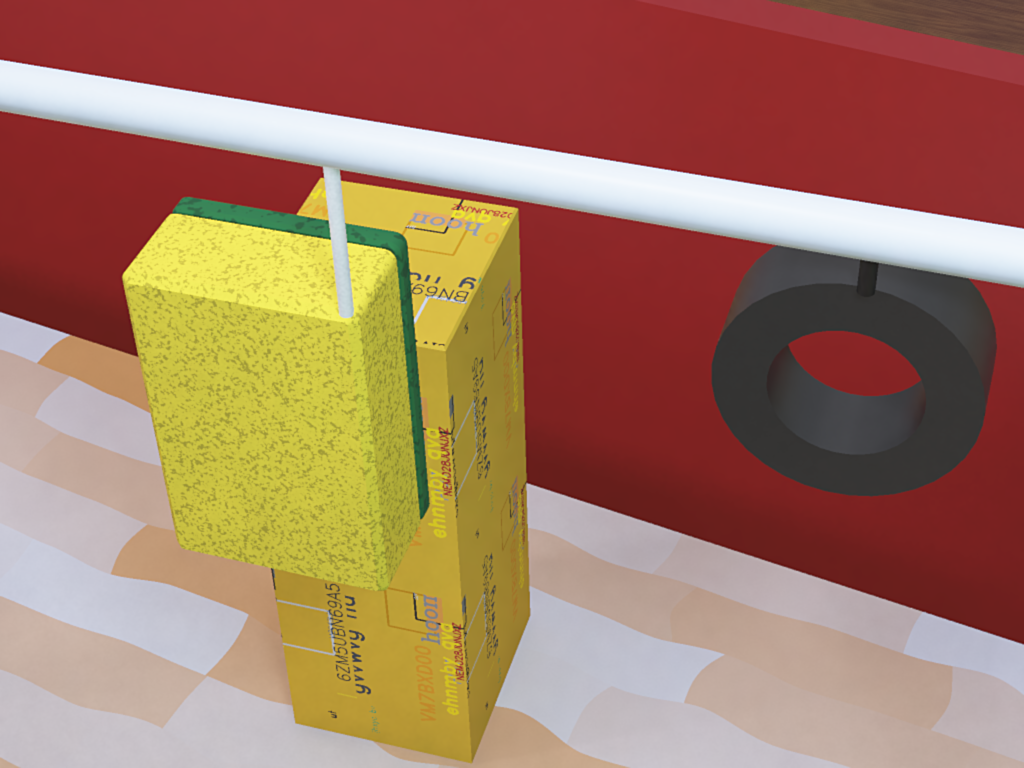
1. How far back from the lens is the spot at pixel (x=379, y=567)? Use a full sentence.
The distance between the lens and the spot at pixel (x=379, y=567) is 46.2 cm.
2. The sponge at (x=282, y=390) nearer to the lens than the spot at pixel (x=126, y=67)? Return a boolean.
True
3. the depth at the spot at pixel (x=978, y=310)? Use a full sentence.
The range from the camera to the spot at pixel (x=978, y=310) is 37.7 cm.
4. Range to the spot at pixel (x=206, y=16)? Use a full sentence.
In camera coordinates, the spot at pixel (x=206, y=16) has a depth of 83.3 cm.
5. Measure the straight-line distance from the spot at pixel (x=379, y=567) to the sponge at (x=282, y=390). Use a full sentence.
Measured in 3D, the distance from the spot at pixel (x=379, y=567) to the sponge at (x=282, y=390) is 5.6 cm.
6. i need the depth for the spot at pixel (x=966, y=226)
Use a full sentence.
The distance from the camera to the spot at pixel (x=966, y=226) is 34.8 cm.
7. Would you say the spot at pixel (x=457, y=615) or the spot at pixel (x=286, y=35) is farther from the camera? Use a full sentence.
In terms of distance to the camera, between the spot at pixel (x=457, y=615) and the spot at pixel (x=286, y=35) the larger belongs to the spot at pixel (x=286, y=35).
